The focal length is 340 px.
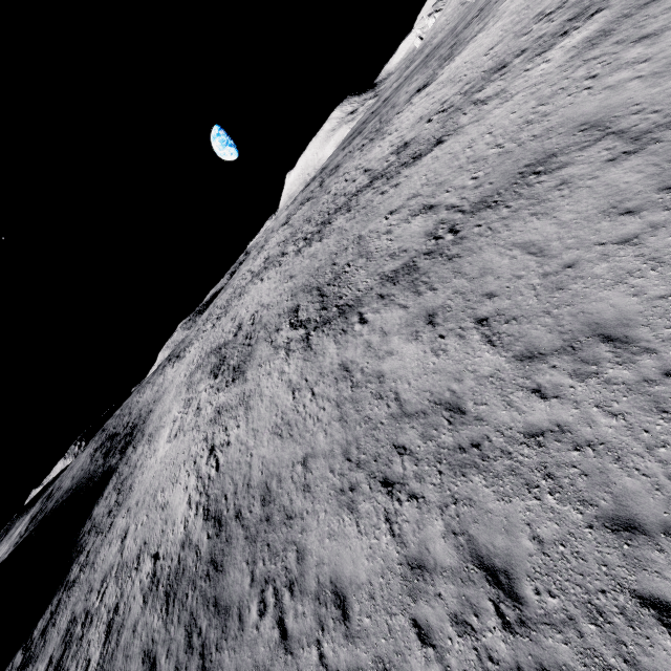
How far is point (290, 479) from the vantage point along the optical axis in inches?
507

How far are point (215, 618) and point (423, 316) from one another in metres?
12.8

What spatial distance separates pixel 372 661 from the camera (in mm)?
7227

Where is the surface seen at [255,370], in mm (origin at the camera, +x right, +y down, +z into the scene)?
(-5491, 2405, 22969)

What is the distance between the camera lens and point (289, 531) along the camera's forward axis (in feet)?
37.0

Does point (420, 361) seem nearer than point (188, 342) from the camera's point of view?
Yes

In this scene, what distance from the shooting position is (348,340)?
16.1 m

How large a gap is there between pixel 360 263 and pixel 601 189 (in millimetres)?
12270

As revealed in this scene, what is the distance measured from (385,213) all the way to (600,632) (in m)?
21.7

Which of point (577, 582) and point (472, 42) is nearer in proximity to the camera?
point (577, 582)

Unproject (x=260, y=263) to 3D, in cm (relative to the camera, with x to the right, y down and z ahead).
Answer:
(-1234, -1183, 5525)

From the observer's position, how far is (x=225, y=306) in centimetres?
5716

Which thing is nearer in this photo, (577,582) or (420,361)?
(577,582)

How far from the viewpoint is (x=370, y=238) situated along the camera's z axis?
21.9 metres

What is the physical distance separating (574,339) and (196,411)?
27.4 m

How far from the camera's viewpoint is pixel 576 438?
705 cm

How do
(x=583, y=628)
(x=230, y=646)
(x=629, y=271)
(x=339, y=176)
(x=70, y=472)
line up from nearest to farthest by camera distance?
(x=583, y=628) < (x=629, y=271) < (x=230, y=646) < (x=339, y=176) < (x=70, y=472)

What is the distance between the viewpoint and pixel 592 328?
8156mm

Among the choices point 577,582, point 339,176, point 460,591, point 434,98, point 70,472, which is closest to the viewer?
point 577,582

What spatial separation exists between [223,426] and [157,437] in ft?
65.7

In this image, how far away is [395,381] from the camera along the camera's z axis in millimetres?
12008

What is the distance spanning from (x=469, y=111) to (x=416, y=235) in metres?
11.3

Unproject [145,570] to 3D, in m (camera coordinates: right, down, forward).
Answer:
(-9.63, 11.92, 16.98)
